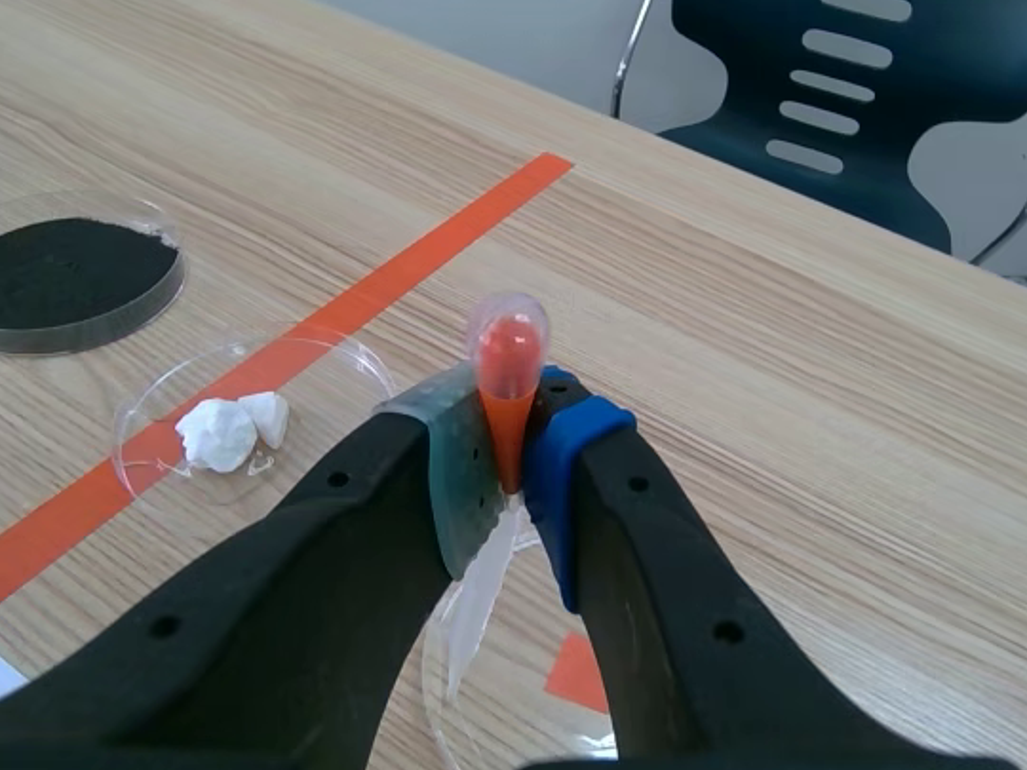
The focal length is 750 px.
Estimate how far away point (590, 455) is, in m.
0.09
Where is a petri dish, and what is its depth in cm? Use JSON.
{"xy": [335, 385], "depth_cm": 27.6}
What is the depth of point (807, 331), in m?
0.33
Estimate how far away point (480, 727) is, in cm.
20.0
